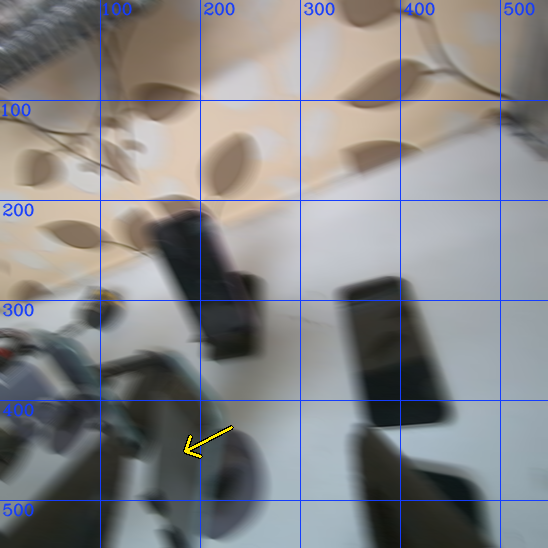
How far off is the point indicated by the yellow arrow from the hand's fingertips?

0.156 m

